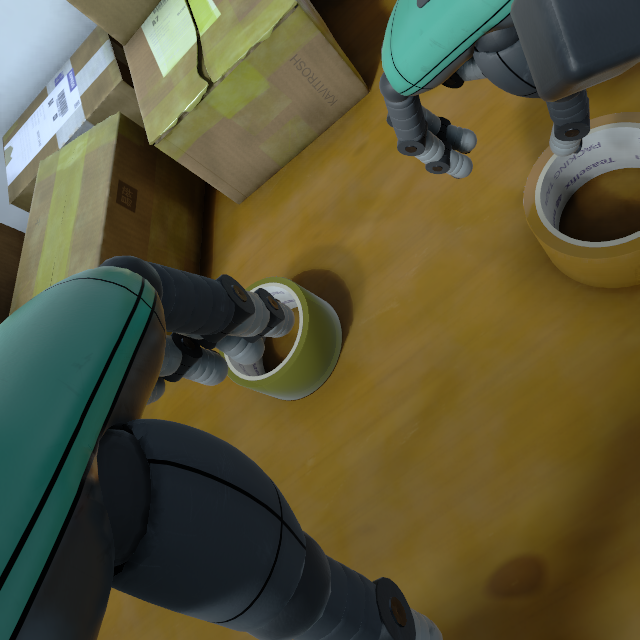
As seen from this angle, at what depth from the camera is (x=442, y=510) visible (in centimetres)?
39.3

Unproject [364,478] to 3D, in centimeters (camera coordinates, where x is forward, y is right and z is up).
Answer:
(43.3, 3.3, -11.7)

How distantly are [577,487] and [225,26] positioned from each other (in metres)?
0.46

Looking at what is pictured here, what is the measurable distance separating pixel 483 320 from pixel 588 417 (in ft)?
0.32

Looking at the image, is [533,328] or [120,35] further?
[120,35]

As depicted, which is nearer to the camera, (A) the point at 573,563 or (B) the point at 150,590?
(B) the point at 150,590

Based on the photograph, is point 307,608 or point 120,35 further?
point 120,35

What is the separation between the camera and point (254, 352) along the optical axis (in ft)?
0.74

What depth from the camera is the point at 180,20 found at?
56.4cm

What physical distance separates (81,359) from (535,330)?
34.9 centimetres

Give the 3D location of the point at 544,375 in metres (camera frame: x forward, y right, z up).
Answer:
(0.383, 0.146, -0.036)

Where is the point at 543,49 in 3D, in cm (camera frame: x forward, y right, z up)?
(13.1, 5.0, 6.0)

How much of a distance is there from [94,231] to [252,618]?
47.8cm

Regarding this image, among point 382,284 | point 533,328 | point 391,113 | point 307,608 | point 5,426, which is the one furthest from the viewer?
point 382,284

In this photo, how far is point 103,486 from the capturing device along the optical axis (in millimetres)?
90

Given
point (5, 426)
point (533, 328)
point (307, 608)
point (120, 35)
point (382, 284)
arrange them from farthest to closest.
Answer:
point (120, 35)
point (382, 284)
point (533, 328)
point (307, 608)
point (5, 426)

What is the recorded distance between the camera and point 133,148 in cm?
57.8

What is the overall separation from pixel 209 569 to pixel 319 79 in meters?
0.50

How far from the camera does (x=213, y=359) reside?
225 mm

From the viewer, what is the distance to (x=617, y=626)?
31.9 cm

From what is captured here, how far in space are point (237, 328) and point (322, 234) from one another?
0.36 metres

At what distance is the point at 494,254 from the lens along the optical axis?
1.414 feet

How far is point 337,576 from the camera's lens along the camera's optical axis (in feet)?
0.42
